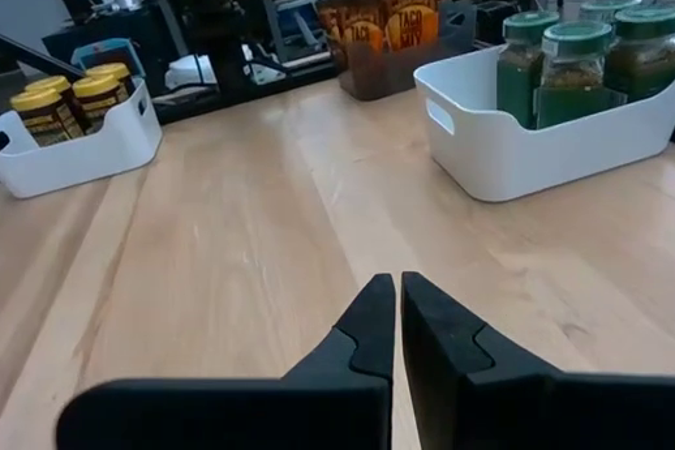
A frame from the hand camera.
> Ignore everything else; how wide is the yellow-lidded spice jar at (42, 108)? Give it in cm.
5.3 cm
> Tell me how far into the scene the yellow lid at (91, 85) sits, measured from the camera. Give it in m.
0.489 m
